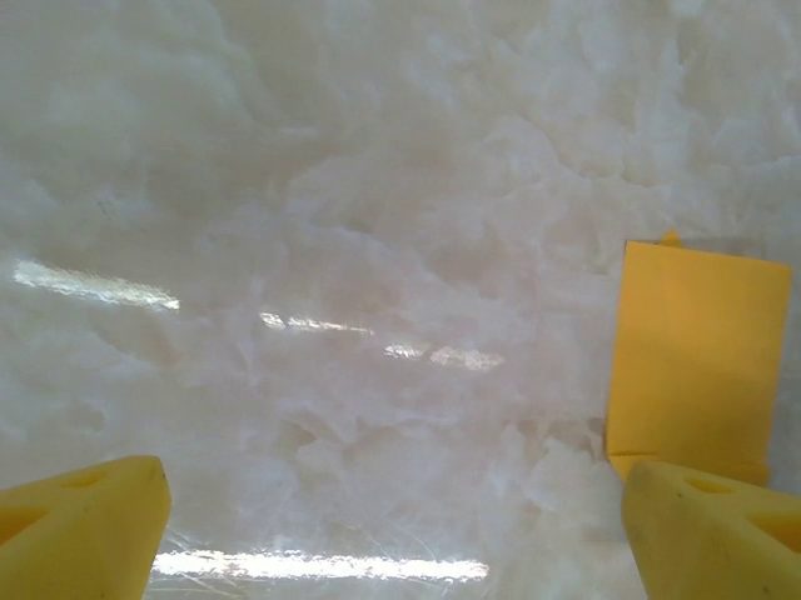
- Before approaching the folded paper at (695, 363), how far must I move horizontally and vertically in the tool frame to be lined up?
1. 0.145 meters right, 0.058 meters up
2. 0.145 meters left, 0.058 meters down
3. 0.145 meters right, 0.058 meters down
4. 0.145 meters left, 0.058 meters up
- 3.
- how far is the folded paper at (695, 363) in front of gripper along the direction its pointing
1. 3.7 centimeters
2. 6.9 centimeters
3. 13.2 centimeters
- 3.
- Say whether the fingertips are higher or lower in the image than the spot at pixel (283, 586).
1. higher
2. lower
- 1.
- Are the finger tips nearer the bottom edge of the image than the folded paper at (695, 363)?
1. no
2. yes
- 2.
